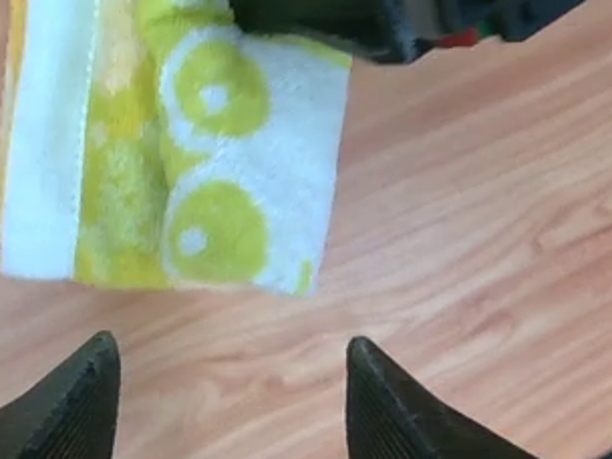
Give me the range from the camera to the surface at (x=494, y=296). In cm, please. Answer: 25.0 cm
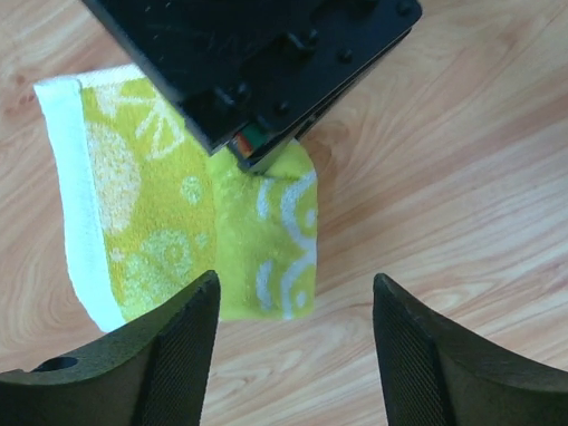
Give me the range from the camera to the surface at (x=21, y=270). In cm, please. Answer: 25.5 cm
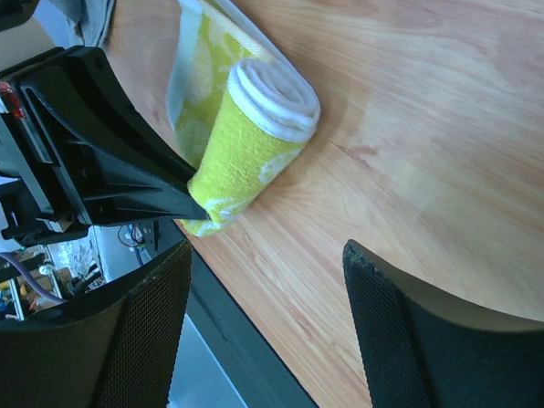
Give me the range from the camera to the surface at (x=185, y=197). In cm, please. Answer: 22.0 cm
